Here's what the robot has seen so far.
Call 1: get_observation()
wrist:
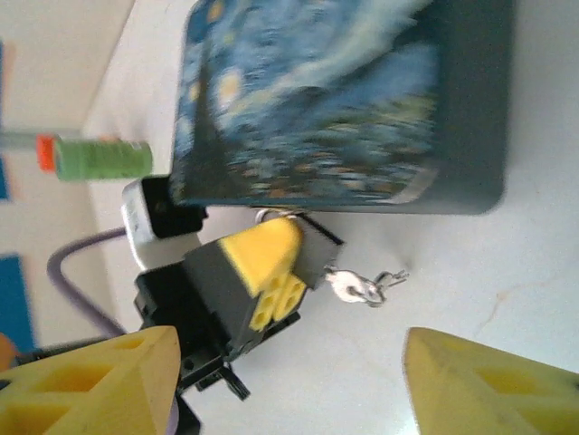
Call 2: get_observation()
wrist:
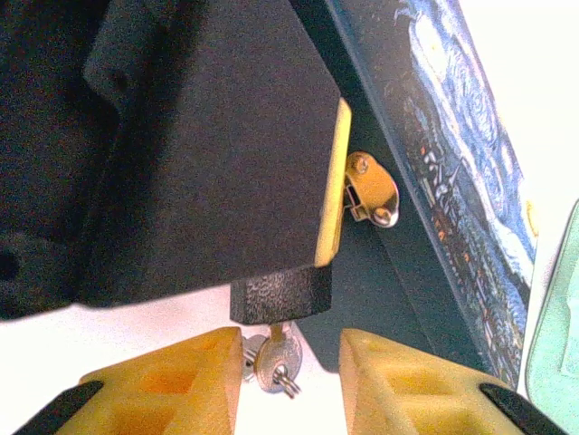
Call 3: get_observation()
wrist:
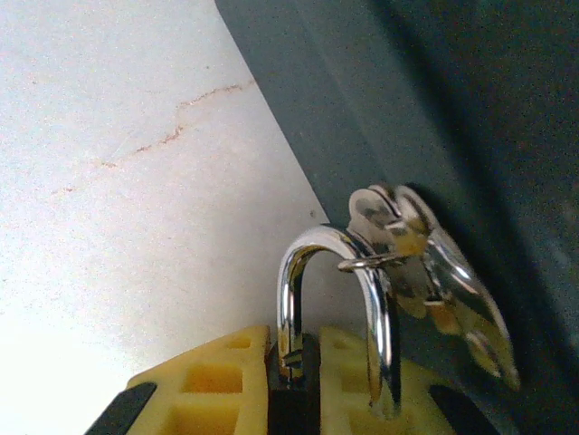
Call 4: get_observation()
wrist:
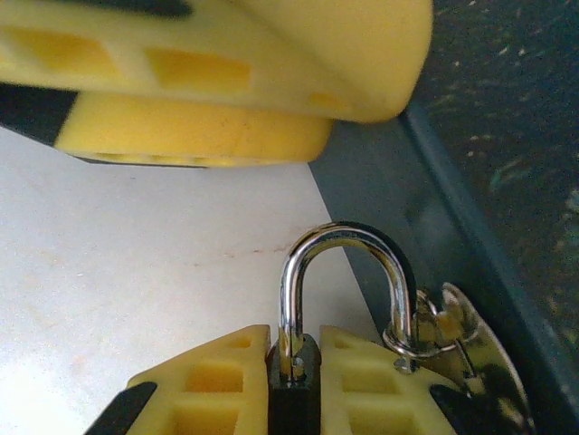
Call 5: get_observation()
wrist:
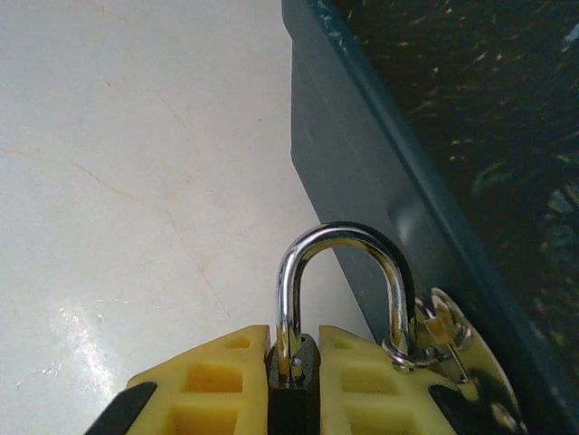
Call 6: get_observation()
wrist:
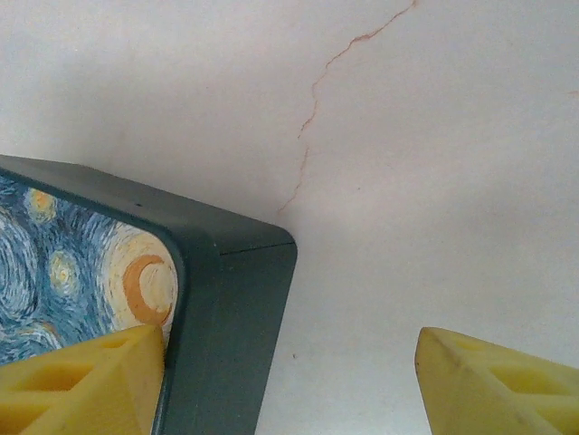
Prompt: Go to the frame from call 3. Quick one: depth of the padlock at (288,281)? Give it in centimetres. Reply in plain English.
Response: The camera's distance to the padlock at (288,281) comes out to 7.7 centimetres.

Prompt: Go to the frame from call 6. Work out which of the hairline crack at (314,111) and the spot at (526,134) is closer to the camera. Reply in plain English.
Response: Comparing how far the hairline crack at (314,111) and the spot at (526,134) are from the camera, the nearer is the spot at (526,134).

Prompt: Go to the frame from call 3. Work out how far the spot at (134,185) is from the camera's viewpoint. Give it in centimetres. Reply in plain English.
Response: From the lens, the spot at (134,185) is about 9.6 centimetres away.

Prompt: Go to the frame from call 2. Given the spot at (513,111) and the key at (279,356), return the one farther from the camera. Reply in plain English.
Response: Comparing the spot at (513,111) with the key at (279,356), the object at greater depth is the spot at (513,111).

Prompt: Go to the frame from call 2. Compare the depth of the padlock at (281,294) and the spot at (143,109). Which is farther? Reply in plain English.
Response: Of the padlock at (281,294) and the spot at (143,109), the one sitting further away is the padlock at (281,294).

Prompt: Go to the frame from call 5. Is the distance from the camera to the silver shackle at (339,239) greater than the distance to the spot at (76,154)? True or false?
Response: False

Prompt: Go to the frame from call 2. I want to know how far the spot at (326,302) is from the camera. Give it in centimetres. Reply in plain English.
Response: By my estimate, the spot at (326,302) is 10.4 centimetres from the camera.

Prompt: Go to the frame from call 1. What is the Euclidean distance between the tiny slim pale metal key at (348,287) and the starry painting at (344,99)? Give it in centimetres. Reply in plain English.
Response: distance from the tiny slim pale metal key at (348,287) to the starry painting at (344,99) is roughly 9.2 centimetres

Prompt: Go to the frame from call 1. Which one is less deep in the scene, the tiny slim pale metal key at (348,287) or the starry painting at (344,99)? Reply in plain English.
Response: Comparing the tiny slim pale metal key at (348,287) and the starry painting at (344,99), the smaller distance from the camera belongs to the starry painting.

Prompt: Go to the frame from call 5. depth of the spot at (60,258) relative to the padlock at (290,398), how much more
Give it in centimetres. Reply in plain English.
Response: Along the optical axis, the spot at (60,258) lies beyond the padlock at (290,398) by 8.0 centimetres.

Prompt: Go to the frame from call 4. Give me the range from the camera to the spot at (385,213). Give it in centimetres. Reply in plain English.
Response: The distance from the camera to the spot at (385,213) is 8.0 centimetres.

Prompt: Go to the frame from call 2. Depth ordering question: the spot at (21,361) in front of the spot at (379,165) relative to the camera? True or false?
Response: False

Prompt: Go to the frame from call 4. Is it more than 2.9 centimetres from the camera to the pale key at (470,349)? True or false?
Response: True

